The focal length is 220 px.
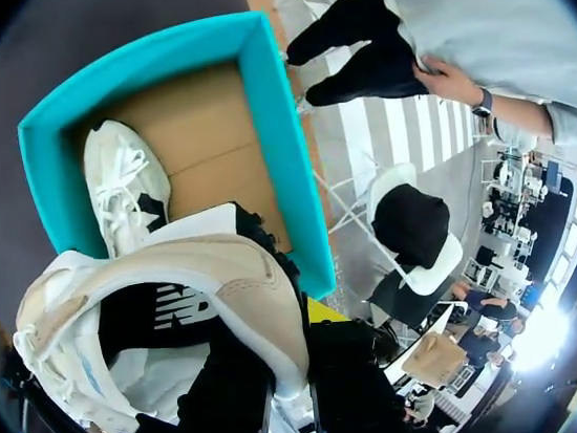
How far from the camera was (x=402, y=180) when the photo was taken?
3.288 feet

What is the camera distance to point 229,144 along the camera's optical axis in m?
0.313

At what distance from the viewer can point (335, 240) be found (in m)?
1.514

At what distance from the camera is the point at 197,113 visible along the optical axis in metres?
0.280

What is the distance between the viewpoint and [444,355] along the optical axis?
98.4 cm

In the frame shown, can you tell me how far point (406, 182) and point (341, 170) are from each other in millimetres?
461

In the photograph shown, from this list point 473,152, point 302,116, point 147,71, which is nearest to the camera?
point 147,71

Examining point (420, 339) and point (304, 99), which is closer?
point (304, 99)

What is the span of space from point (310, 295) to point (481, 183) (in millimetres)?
4143

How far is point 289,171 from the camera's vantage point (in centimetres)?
27.6

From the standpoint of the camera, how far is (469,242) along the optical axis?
3.092 meters

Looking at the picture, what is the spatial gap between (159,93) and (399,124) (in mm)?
1723

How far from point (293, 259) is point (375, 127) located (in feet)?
4.499

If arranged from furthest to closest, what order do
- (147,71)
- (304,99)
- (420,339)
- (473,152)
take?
(473,152), (420,339), (304,99), (147,71)

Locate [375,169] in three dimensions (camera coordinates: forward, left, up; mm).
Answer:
(1490, -625, 343)

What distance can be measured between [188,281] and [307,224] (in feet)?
0.754

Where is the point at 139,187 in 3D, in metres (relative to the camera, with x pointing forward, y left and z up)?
(0.221, 0.181, 0.036)

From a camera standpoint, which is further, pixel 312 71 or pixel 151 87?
pixel 312 71

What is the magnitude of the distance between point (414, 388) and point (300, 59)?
3.205 metres

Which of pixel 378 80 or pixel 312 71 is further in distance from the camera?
pixel 312 71

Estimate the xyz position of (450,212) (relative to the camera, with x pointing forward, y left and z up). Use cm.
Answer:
(228.6, -207.8, 5.8)

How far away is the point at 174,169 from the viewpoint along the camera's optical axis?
290mm

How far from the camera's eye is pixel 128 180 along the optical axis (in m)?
0.193
